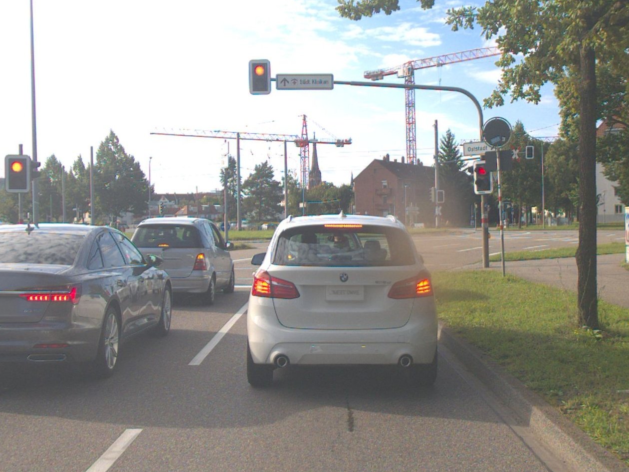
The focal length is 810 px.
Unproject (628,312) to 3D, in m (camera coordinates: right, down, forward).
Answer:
(4.40, 1.01, 11.19)

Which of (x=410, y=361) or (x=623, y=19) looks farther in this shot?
(x=623, y=19)

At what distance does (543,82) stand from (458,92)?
46.2ft

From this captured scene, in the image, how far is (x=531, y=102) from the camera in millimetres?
11880

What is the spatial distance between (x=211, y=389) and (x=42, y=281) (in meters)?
1.77

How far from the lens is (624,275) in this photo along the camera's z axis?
18.5 m

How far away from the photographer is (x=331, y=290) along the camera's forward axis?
698cm

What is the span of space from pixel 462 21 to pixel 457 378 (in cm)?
371

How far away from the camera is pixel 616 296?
13739mm

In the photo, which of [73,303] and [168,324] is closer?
[73,303]

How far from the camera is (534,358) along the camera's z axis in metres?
7.72

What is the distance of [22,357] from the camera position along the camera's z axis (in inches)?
276

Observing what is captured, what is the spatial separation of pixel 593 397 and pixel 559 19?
16.4ft

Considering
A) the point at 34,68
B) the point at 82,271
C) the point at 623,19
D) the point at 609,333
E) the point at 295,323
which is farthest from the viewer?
the point at 34,68

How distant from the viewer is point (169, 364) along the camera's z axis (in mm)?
8824

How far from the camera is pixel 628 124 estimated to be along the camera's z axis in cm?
3371

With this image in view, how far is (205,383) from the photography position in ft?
25.1

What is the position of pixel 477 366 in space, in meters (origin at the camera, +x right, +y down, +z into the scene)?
(1.70, 1.30, 8.41)

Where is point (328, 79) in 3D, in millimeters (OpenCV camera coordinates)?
(428, -4574, 24574)

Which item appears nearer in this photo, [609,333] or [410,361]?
[410,361]

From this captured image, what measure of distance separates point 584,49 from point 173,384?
5.83 m

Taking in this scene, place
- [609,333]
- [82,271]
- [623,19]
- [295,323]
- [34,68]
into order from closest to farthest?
[295,323]
[82,271]
[609,333]
[623,19]
[34,68]

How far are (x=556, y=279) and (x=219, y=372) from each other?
37.3 ft
